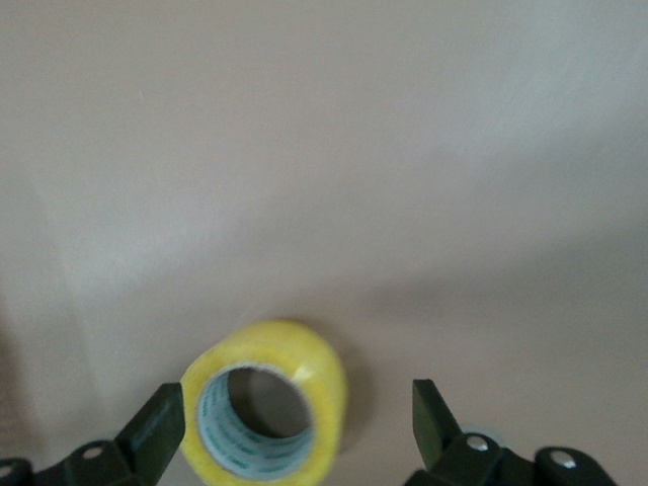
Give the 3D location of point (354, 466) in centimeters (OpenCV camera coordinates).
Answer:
(2.1, 16.5, 29.0)

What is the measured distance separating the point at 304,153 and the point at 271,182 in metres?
0.031

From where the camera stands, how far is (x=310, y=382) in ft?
0.756

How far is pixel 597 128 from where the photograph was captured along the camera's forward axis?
253 mm

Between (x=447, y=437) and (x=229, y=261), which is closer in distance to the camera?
(x=447, y=437)

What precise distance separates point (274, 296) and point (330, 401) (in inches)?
3.46

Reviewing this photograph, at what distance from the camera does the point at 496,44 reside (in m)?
0.258

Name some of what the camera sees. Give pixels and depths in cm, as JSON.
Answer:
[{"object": "roll", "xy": [265, 405], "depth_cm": 29.5}]

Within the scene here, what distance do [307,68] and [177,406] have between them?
0.230 meters

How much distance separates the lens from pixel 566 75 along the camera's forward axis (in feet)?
0.833

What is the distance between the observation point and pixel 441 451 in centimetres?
11.3

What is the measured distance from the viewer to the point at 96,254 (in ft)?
1.004

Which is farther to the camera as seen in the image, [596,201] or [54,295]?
[54,295]

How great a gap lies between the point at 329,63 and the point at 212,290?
0.609ft

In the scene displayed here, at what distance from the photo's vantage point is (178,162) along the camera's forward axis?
292 mm

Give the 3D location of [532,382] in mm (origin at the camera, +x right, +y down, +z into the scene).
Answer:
(143, 96, 270)

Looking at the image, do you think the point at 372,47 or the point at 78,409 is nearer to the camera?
the point at 372,47

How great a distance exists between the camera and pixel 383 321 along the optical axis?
0.281 m
